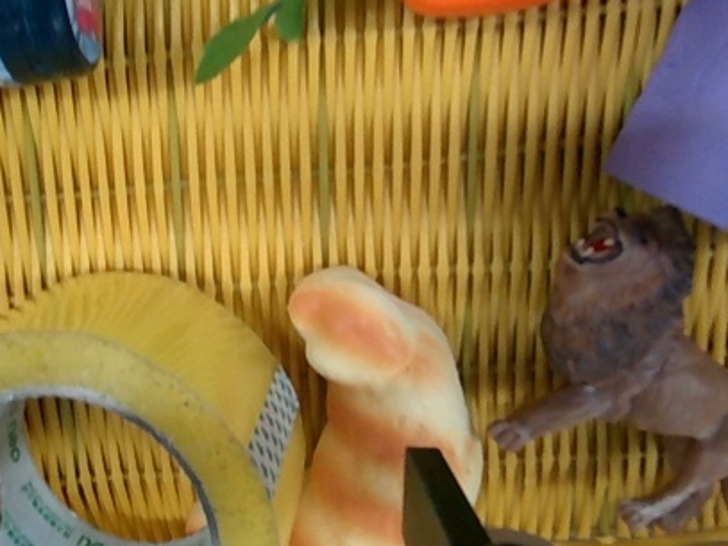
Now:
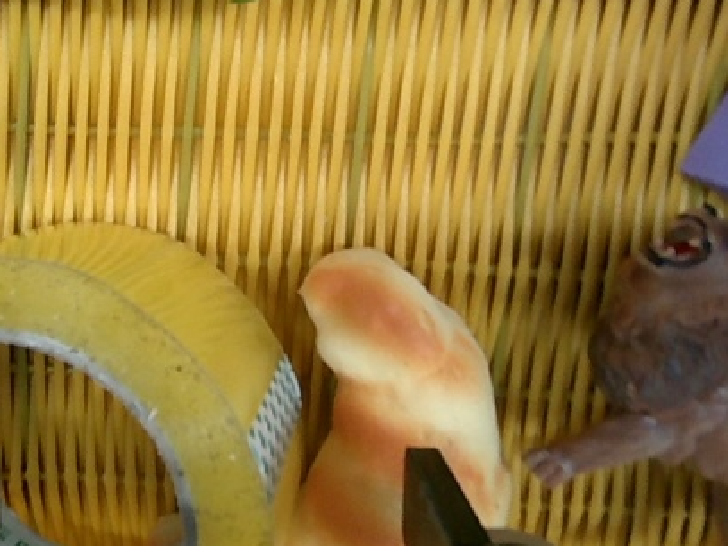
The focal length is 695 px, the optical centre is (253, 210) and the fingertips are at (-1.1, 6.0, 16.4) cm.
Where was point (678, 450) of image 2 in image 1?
[616, 410]
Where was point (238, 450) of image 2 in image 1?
[241, 461]
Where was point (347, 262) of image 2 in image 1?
[321, 284]
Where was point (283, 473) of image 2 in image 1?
[282, 469]
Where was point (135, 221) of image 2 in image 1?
[141, 265]
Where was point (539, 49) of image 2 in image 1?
[469, 80]
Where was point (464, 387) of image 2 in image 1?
[429, 379]
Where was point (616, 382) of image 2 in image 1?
[559, 359]
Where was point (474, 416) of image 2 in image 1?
[440, 401]
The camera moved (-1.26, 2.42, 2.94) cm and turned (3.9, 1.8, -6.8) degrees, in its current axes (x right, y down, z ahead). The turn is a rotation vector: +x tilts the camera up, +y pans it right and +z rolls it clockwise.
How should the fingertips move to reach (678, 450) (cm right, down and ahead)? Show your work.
In image 1: (616, 410)
Lens distortion: small
With the camera's turn undone = (616, 410) rotated by (-3.9, -1.8, 6.8) degrees = (568, 500)
Disparity in x = 568 - 678 = -110 px
Pixels from centre = 568 - 253 = 315 px
Depth = (focal length · move right - pixels from centre · move ahead) / disparity = (695 · (-1.26) - 315 · 2.94) / (-110) = (-875.7 - 926.1) / (-110) = -1801.8 / (-110) = 16.4 cm
Right of the camera ≈ 10.2 cm
Down from the camera ≈ 5.7 cm
From the fingertips = (right, down, depth) - fingertips = (10.2, 5.7, 16.4) - (-1.1, 6.0, 16.4) = (11.3, -0.3, 0.0) cm
Between the fingers? no
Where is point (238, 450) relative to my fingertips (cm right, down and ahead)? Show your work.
In image 1: (241, 461)
Lens distortion: small
With the camera's turn undone = (241, 461) rotated by (-3.9, -1.8, 6.8) degrees = (185, 512)
Disparity in y = 512 - 450 = 62 px
Pixels from centre = 512 - 210 = 302 px
Depth = (focal length · move down - pixels from centre · move ahead) / disparity = (695 · 2.42 - 302 · 2.94) / 62 = (1681.9 - 887.88) / 62 = 794.02 / 62 = 12.8 cm
Right of the camera = (x - centre x) · depth / focal length = (238 - 253) · 12.8 / 695 = -0.3 cm
Down from the camera = (y - centre y) · depth / focal length = (450 - 210) · 12.8 / 695 = 4.4 cm
From the fingertips = (right, down, depth) - fingertips = (-0.3, 4.4, 12.8) - (-1.1, 6.0, 16.4) = (0.8, -1.6, -3.6) cm
Between the fingers? no
